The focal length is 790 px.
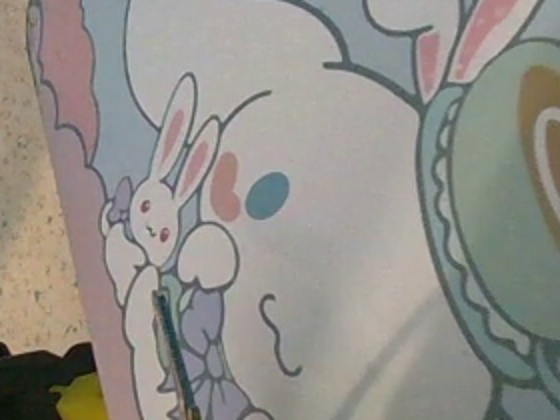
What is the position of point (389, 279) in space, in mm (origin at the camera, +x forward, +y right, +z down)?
(96, 13, 8)

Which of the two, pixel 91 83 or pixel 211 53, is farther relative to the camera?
pixel 91 83

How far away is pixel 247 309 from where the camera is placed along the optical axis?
11.1 centimetres

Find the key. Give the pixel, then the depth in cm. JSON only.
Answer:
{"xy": [185, 399], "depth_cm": 11.1}

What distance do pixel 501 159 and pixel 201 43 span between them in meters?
0.057

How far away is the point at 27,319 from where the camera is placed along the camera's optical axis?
288mm

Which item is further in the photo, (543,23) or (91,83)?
(91,83)

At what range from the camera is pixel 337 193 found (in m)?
0.103

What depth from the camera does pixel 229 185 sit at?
11.7 centimetres

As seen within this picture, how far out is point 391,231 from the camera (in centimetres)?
9.6

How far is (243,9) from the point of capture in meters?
0.120

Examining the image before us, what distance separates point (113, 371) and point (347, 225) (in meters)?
0.053

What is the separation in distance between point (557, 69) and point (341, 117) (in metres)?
0.029

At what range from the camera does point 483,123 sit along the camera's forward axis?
0.089 metres

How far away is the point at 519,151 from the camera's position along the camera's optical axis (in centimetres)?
8.6

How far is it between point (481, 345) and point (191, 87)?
0.063 metres

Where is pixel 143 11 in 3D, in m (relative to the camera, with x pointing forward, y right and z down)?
(0.137, -0.024, -0.035)

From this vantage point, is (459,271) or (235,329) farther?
(235,329)
